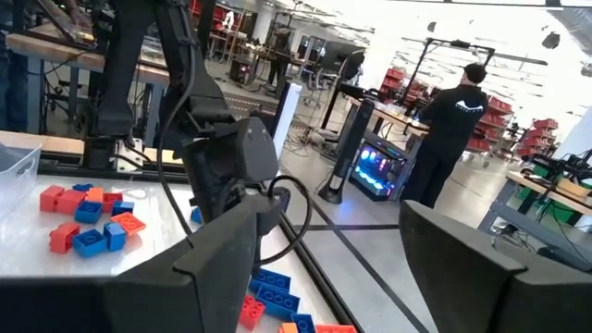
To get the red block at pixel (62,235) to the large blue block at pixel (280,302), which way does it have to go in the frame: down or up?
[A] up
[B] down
B
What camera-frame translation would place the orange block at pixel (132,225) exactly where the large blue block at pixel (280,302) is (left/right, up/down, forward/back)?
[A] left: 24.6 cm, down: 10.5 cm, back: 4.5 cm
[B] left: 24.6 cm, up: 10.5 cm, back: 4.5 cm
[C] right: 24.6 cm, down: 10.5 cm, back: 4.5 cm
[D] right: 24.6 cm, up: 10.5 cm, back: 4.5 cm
C
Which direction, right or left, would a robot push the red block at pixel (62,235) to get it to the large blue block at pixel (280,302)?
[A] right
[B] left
A
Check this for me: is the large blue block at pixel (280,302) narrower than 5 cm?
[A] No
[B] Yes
B
